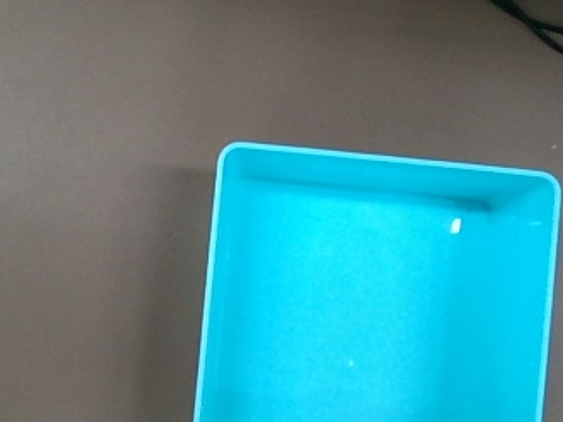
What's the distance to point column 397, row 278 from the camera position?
Approx. 56.0 centimetres
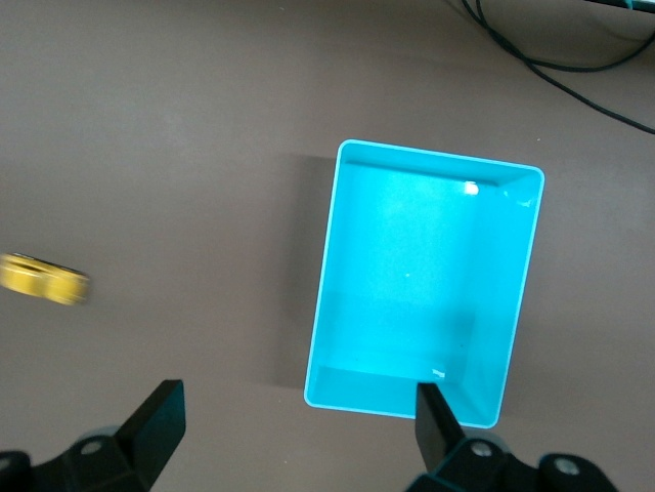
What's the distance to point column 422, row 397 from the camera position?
Approx. 13.7 centimetres
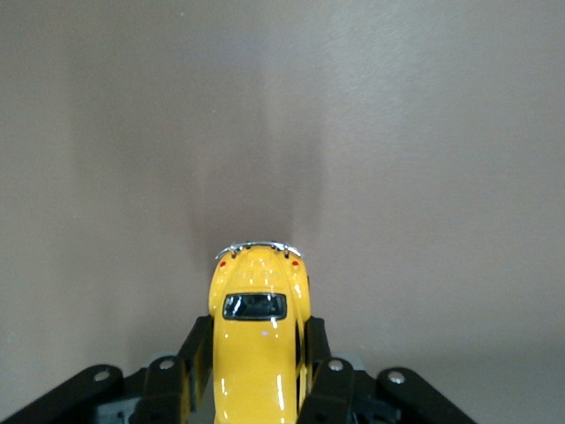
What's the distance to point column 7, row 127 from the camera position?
Approx. 19.3 centimetres
